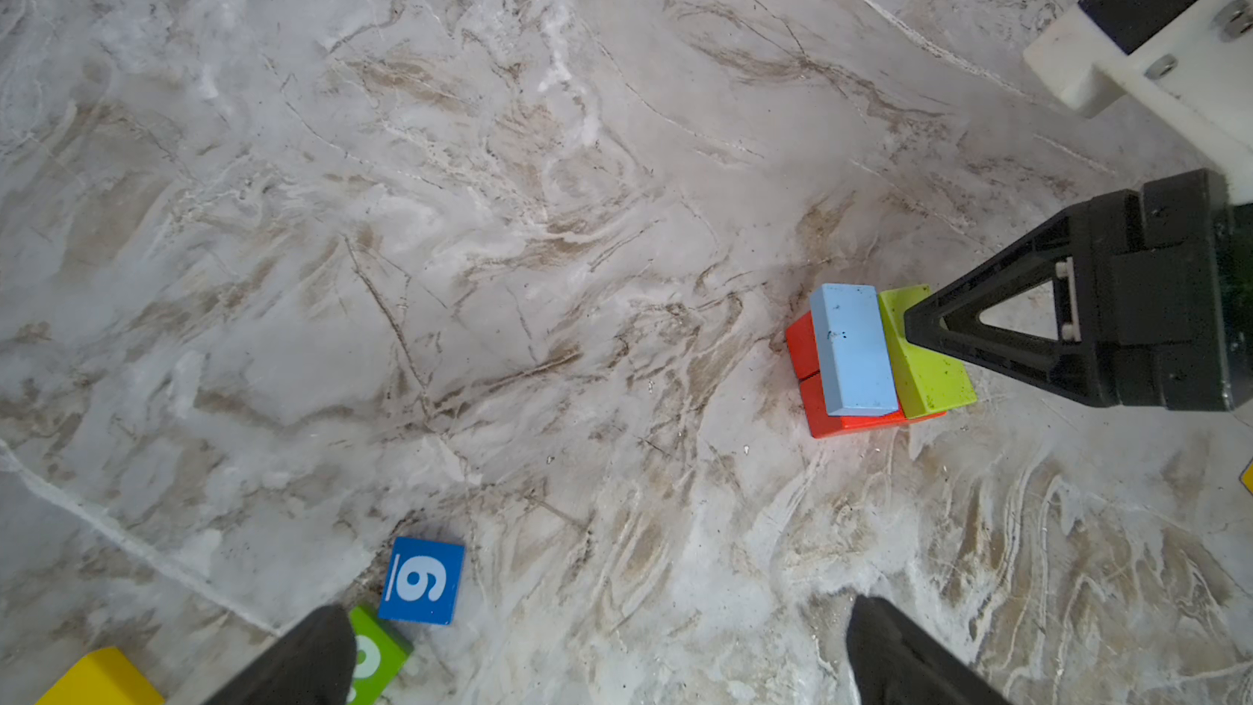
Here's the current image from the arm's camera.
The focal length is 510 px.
The real-world width of the light blue bar is close to 3.4 cm.
The longest measurement of the light blue bar is around 6.2 cm.
Between the light blue bar and the green numbered cube, the object deeper in the scene is the light blue bar.
